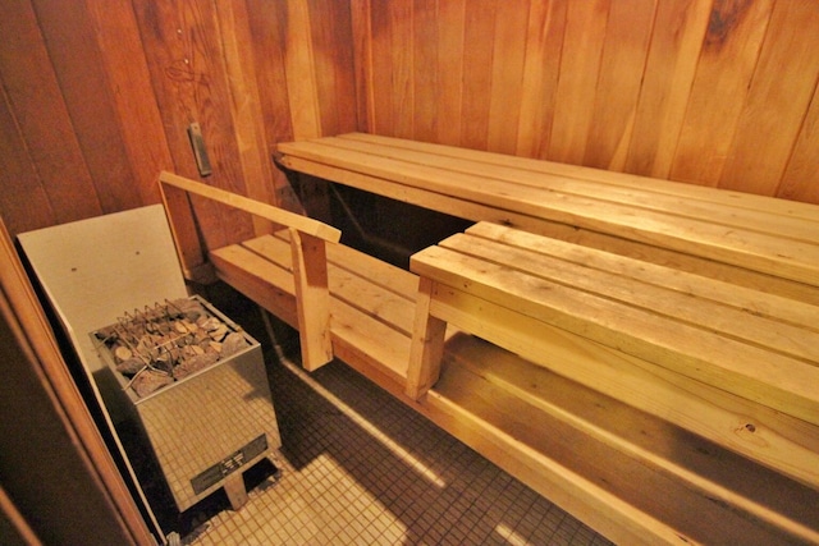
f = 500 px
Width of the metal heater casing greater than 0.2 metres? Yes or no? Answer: Yes.
